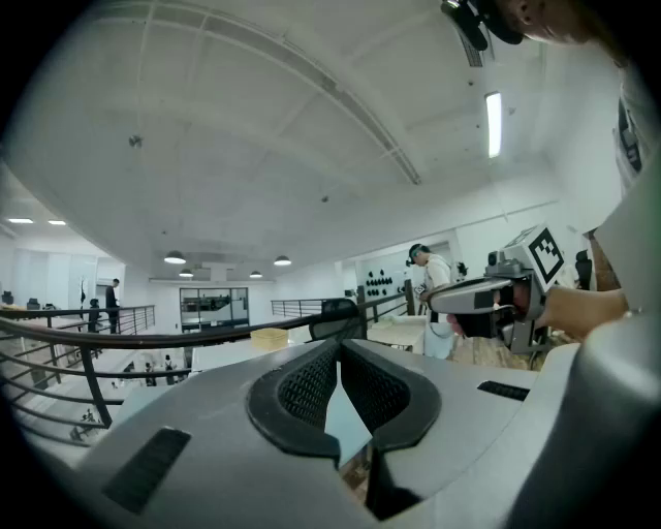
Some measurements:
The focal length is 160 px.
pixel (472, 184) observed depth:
8.5 feet
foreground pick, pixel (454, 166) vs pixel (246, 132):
Pixel (246, 132)
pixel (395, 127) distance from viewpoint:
6.2 feet
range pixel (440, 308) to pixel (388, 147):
10.0 feet
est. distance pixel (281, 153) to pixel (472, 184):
13.3 feet
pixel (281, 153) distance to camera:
7.7 feet
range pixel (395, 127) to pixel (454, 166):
6.5 feet
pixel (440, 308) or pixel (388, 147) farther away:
Pixel (388, 147)
